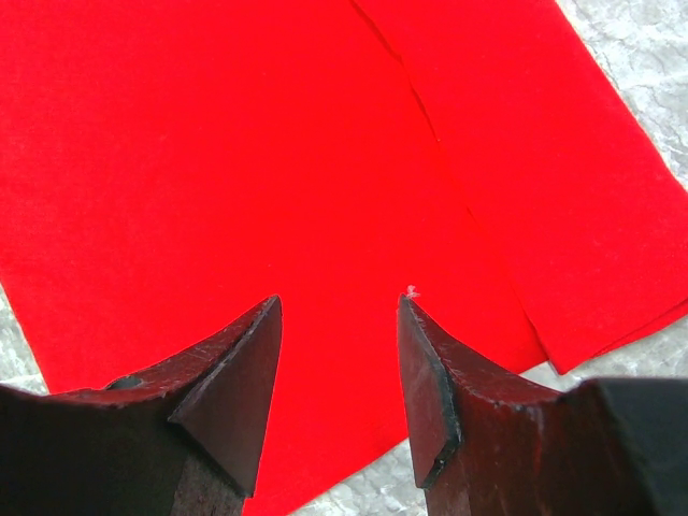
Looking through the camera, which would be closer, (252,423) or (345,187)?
(252,423)

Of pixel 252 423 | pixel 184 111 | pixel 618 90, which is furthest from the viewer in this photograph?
pixel 184 111

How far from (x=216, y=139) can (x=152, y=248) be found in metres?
0.08

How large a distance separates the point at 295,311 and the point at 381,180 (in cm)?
9.1

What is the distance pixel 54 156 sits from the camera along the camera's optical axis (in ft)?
0.89

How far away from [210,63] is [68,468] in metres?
0.26

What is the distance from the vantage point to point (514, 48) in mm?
233

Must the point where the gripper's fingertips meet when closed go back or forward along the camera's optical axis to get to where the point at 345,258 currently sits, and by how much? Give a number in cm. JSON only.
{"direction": "forward", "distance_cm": 9.6}

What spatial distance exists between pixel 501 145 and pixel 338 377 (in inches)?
6.28

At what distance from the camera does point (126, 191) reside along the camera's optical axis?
0.868 ft

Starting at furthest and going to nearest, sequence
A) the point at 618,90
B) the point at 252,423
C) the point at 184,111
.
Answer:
the point at 184,111, the point at 618,90, the point at 252,423

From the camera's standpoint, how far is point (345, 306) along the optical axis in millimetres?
244

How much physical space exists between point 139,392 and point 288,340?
0.18 m

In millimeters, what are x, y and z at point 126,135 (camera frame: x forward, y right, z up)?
(266, -143, 76)

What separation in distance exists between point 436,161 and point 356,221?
0.187 ft

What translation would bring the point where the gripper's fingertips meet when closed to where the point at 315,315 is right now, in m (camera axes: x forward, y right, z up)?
(0.097, -0.016, -0.016)

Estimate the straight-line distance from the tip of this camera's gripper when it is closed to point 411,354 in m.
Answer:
0.04

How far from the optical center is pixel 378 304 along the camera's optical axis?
0.793 ft

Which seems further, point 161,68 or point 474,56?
point 161,68

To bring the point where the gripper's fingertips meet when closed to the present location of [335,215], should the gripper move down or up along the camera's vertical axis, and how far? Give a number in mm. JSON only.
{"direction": "up", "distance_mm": 42}

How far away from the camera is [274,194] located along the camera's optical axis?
25.2 cm

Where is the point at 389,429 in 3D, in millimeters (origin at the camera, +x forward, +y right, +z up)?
(239, 21, -99)

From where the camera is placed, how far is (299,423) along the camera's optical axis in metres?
0.25

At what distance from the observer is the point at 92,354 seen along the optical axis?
264mm

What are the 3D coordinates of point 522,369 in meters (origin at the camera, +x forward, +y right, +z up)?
(0.231, 0.094, -0.062)

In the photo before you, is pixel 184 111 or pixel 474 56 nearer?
pixel 474 56

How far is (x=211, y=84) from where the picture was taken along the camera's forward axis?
0.26m
